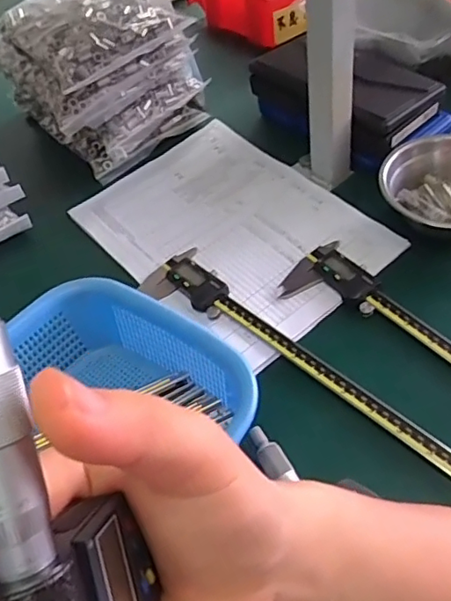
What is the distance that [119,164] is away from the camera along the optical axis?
645mm

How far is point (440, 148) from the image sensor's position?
52.1 cm

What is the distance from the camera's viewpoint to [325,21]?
453 mm

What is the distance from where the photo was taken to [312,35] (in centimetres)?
47.5

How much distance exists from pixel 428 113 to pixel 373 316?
0.228 m

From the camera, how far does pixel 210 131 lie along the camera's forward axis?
665mm

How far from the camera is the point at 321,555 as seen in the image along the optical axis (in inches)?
7.65

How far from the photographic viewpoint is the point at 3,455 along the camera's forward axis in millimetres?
134

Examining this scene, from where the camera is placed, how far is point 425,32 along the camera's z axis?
685mm

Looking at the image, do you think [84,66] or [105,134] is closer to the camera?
[84,66]

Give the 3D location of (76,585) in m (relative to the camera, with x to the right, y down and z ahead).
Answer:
(-0.036, 0.069, 0.143)

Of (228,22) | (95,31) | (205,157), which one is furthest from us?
(228,22)

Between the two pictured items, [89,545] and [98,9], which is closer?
[89,545]

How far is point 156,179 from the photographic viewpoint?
0.640 m

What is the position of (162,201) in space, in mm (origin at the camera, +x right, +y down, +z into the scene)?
(-68, -107, 615)

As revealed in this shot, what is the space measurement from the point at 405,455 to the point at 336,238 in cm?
21.9

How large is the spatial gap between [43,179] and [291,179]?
0.357 m

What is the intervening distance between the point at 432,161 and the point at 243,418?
32.3 centimetres

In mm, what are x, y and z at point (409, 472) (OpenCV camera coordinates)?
(133, 125, 409)

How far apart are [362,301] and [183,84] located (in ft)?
1.151

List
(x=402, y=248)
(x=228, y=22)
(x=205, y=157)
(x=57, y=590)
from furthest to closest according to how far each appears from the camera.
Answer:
1. (x=228, y=22)
2. (x=205, y=157)
3. (x=402, y=248)
4. (x=57, y=590)

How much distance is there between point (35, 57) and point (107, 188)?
153 millimetres

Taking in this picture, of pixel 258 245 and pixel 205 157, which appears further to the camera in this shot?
pixel 205 157
